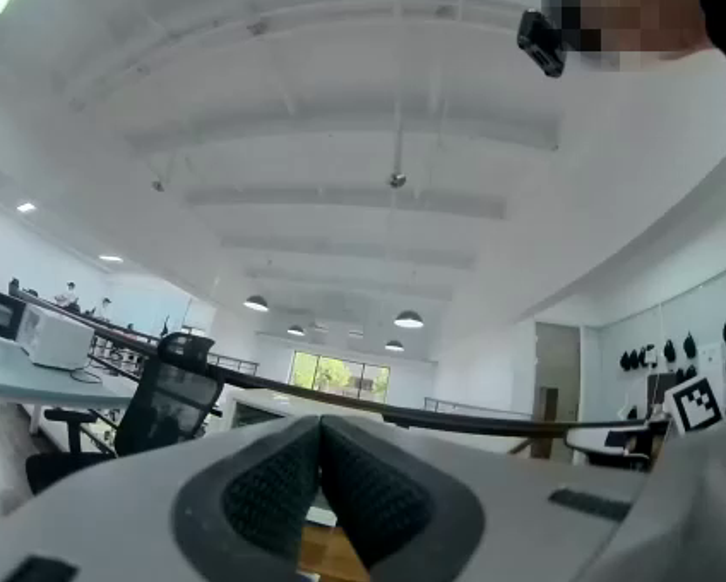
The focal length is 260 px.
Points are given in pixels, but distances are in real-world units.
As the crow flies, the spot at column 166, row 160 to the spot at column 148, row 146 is 1.1 feet.
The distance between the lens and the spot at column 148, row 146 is 8.4 feet.
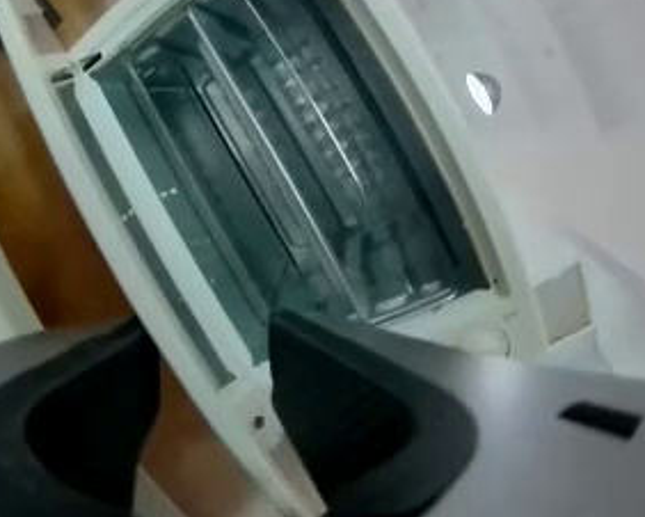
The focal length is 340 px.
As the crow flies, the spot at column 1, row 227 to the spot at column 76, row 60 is 0.5 feet.
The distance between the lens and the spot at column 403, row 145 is 0.9 feet.
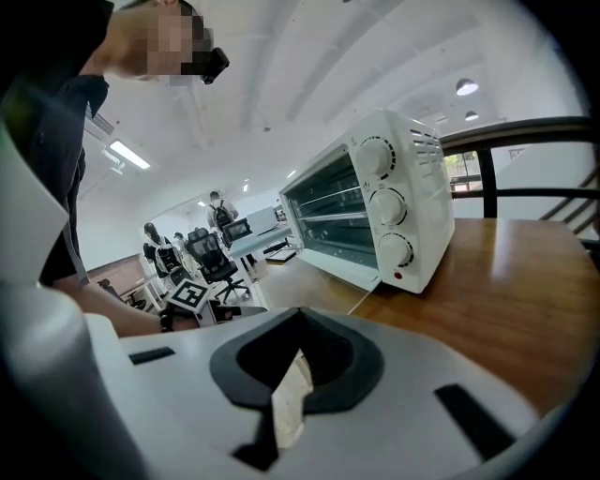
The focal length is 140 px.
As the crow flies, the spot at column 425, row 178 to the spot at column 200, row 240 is 8.3 feet.
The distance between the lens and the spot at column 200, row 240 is 6.5 feet.
